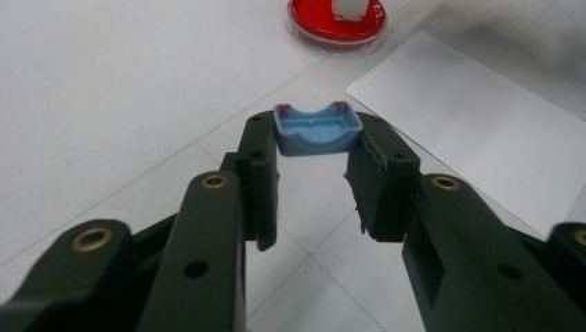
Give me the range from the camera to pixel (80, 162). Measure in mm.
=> Roughly 159 mm.
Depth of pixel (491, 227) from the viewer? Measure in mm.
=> Roughly 64 mm.
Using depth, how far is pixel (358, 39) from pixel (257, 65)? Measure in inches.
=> Roughly 3.0 in.
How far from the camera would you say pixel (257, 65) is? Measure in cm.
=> Roughly 21.2 cm.
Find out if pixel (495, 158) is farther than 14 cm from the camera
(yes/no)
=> Yes.
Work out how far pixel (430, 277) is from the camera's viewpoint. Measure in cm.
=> Roughly 7.4 cm.
